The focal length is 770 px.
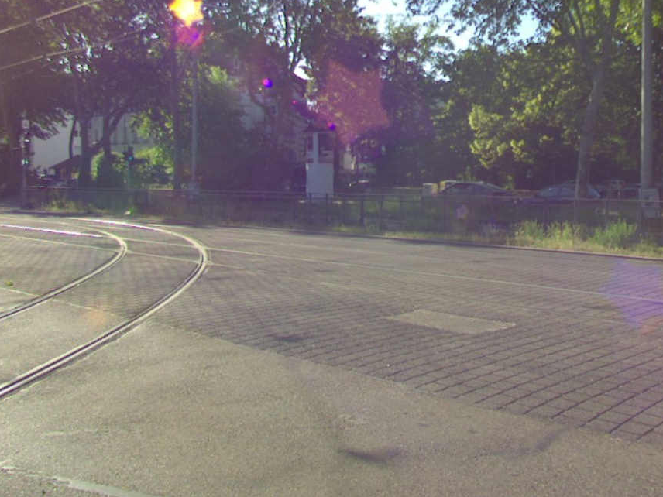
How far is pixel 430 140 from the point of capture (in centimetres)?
6773

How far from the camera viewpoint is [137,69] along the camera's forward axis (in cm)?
4018

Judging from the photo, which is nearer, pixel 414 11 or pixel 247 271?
pixel 247 271

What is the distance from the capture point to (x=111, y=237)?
18421mm

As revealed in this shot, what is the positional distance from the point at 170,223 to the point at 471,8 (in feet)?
54.3

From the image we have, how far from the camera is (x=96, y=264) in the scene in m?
12.5

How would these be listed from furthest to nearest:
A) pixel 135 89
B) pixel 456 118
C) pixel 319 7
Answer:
pixel 456 118 > pixel 135 89 > pixel 319 7

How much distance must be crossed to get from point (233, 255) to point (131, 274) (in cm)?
290

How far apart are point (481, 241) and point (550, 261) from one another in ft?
11.6

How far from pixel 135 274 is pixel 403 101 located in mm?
49126

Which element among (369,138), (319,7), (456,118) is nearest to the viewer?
(319,7)

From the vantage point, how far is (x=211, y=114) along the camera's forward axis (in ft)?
223

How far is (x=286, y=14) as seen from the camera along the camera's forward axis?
119 feet

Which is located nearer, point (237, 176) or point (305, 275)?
point (305, 275)

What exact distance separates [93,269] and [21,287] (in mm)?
1948

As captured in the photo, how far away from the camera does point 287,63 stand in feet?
122

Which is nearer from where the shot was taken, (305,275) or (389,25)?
(305,275)

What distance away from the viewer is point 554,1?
2820 cm

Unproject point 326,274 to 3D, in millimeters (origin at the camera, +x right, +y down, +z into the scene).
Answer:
(-57, 349, 11065)

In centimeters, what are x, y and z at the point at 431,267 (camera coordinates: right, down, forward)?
(152, 27, 1166)

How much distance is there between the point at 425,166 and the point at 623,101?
23198 mm

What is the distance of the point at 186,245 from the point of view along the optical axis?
1580cm

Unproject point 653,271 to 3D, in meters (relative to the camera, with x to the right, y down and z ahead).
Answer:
(4.60, 0.33, 10.81)
